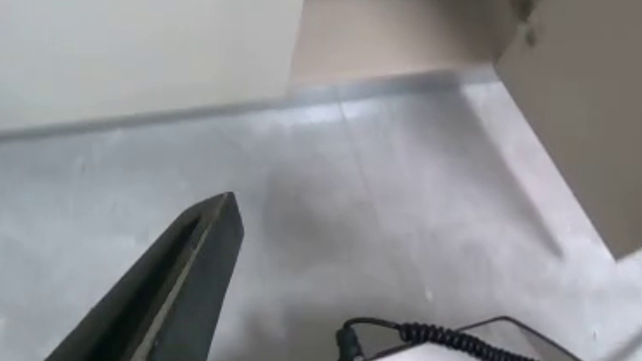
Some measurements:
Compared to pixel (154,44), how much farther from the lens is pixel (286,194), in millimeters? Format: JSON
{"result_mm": 232}
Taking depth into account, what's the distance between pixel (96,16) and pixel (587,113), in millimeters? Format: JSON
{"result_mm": 612}
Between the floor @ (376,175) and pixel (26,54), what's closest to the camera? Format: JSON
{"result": "pixel (26,54)"}
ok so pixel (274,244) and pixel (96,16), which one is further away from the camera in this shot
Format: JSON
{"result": "pixel (274,244)"}
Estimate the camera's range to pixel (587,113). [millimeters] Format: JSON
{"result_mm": 751}
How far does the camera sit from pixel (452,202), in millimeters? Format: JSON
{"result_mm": 972}
